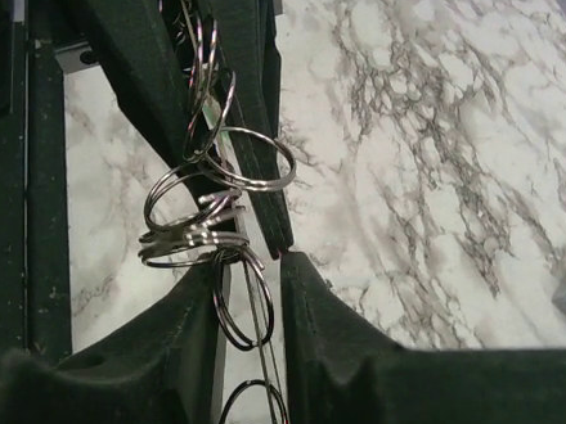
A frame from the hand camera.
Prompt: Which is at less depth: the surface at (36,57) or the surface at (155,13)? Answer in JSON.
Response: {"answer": "surface at (155,13)"}

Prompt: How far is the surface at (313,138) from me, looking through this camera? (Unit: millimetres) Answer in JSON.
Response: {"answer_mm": 511}

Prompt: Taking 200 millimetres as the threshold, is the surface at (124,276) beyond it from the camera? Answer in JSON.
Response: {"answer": true}

